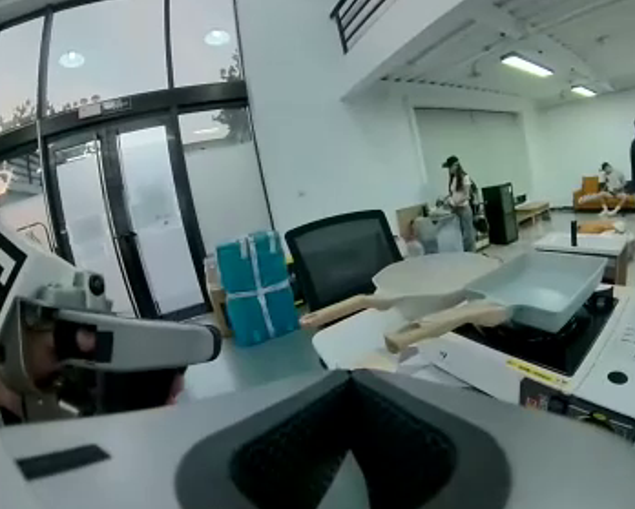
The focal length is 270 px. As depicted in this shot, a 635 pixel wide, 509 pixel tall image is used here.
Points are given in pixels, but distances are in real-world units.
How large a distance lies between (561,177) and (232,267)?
608.1cm

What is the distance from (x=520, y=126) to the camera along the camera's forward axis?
4.270 metres

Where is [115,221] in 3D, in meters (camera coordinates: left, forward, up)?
(2.287, 2.786, 0.339)

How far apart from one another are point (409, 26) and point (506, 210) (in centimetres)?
316.6

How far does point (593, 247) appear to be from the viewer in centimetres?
118.4

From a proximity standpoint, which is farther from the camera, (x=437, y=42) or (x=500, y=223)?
(x=500, y=223)

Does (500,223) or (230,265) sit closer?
(230,265)

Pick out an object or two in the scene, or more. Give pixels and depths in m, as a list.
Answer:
- rectangular pan (562, 289): 0.330 m

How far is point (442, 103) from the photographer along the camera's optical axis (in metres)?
3.670

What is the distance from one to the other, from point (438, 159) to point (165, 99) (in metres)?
3.793

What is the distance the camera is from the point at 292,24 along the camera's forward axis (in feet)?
9.480

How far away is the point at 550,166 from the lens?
428.1cm

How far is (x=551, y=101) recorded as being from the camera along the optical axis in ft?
12.384

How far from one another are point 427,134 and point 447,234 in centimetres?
163.3

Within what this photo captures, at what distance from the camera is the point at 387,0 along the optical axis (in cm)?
209.0

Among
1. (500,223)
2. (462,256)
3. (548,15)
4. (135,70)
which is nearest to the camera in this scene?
(462,256)

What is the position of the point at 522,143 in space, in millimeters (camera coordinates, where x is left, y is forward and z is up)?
(-4078, 4340, 2217)

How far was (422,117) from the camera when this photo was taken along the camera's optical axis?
11.890 ft
